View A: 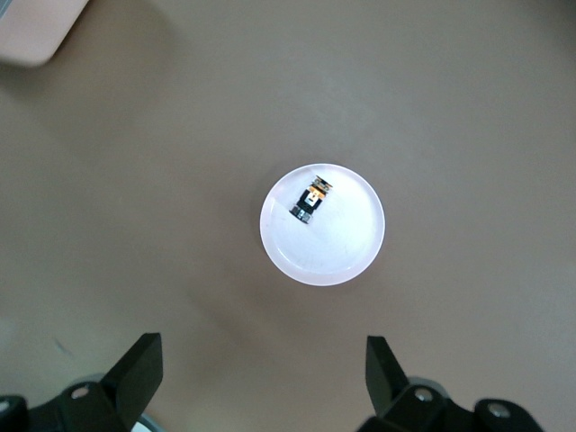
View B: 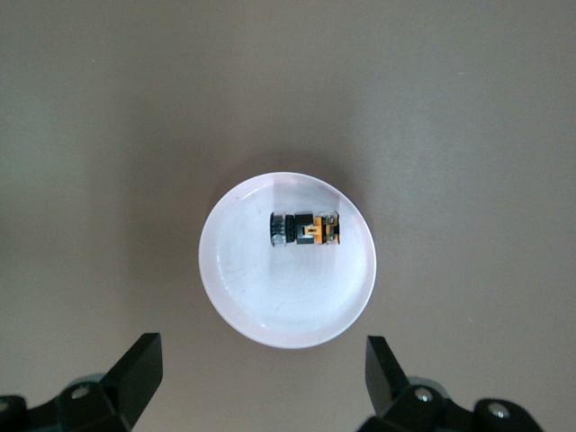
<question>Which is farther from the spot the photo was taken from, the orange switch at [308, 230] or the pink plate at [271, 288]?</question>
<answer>pink plate</answer>
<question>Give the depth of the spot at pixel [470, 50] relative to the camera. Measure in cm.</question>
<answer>32.0</answer>
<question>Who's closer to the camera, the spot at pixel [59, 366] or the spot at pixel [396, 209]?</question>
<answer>spot at pixel [396, 209]</answer>
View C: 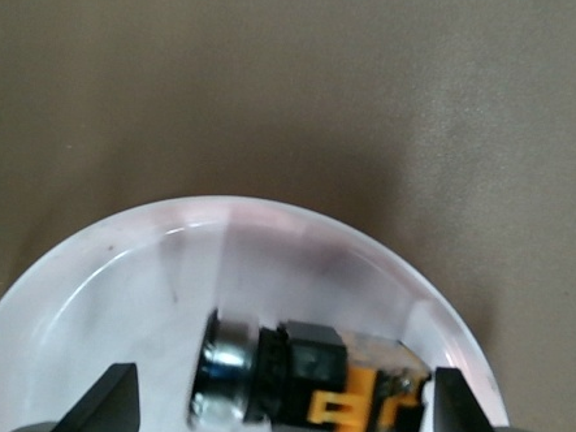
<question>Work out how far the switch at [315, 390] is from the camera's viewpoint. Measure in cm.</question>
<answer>14.4</answer>
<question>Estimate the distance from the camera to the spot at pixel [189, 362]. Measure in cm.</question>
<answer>18.4</answer>
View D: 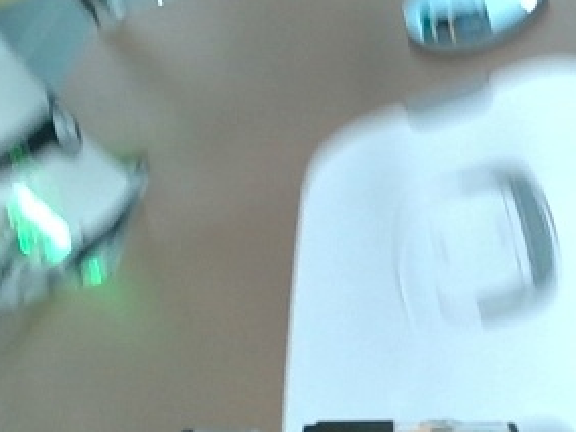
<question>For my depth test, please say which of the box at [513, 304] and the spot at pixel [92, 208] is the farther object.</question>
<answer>spot at pixel [92, 208]</answer>
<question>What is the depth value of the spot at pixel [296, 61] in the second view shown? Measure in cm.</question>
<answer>34.9</answer>
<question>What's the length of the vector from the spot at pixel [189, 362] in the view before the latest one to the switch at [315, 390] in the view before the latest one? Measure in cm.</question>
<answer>5.9</answer>
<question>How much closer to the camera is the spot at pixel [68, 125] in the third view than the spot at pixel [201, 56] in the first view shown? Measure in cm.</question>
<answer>33.2</answer>
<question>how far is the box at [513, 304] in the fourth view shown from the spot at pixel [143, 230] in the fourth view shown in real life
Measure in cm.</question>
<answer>58.6</answer>
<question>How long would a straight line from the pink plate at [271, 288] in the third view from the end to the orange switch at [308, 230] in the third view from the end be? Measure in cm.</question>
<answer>9.2</answer>
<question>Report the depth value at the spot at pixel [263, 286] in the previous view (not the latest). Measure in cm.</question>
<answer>17.7</answer>
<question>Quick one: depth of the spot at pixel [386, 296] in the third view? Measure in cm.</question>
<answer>16.4</answer>
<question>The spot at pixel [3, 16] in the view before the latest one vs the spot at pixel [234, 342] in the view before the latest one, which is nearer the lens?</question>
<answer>spot at pixel [234, 342] in the view before the latest one</answer>
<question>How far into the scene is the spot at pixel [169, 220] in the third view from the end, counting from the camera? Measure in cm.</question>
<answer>39.6</answer>
